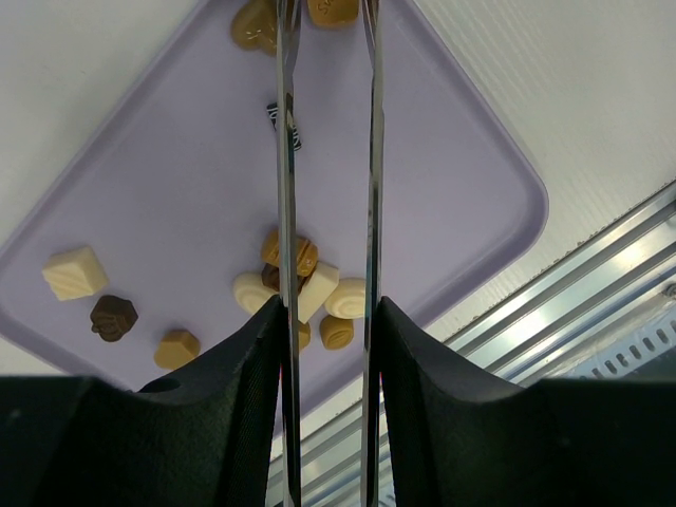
nearer item, point <455, 186> vs point <465, 35> = point <465, 35>
point <616, 133> range from camera = 9.4 inches
point <317, 317> distance from lens = 10.9 inches
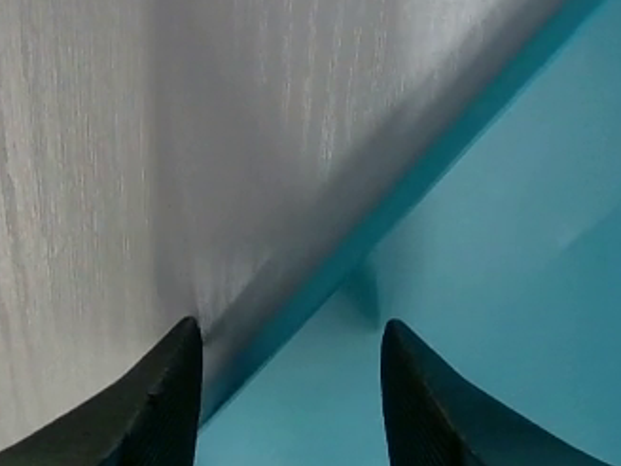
nearer item, point <131, 425> vs point <129, 203> = point <131, 425>
point <493, 379> range from camera = 6.6 inches
point <599, 288> distance from lens = 6.3 inches
